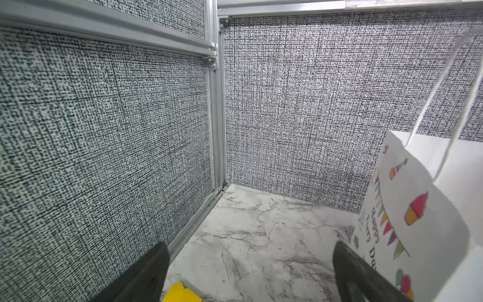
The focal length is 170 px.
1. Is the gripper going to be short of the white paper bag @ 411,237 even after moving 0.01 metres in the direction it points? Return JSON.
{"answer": true}
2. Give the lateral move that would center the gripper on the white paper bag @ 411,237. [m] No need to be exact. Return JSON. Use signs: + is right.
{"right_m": 0.13}
